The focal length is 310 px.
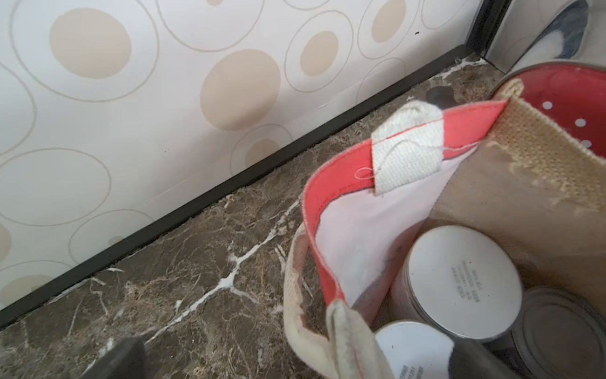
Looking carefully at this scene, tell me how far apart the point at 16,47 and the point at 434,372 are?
0.376m

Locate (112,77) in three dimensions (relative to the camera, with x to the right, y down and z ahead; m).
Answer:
(-0.174, -0.096, 0.280)

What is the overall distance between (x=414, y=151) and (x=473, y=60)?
0.447 meters

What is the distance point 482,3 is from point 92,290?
0.684 m

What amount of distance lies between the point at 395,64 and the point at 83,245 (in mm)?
506

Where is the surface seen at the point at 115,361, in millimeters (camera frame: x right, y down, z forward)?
(-49, 42, 82)

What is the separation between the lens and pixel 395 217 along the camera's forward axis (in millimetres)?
226

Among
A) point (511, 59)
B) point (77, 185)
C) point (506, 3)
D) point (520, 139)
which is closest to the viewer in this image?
point (520, 139)

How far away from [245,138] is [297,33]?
0.145 meters

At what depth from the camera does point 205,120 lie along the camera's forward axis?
1.219ft

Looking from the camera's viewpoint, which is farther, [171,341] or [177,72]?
[171,341]

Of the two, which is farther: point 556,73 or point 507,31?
point 507,31

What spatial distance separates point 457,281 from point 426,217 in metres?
0.052

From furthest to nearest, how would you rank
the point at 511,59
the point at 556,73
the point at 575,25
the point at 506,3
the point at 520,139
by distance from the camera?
the point at 511,59, the point at 506,3, the point at 575,25, the point at 556,73, the point at 520,139

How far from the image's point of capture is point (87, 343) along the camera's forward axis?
340 millimetres

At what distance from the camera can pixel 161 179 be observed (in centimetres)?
39.4

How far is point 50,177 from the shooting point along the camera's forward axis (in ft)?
1.027

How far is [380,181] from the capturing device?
0.173 meters

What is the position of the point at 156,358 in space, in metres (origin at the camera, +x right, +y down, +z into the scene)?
(-0.153, 0.165, 0.329)

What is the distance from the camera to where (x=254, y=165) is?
459 mm

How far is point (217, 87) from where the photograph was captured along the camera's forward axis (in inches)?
13.67

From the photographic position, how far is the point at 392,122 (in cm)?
15.4

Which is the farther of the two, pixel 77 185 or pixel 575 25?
pixel 77 185
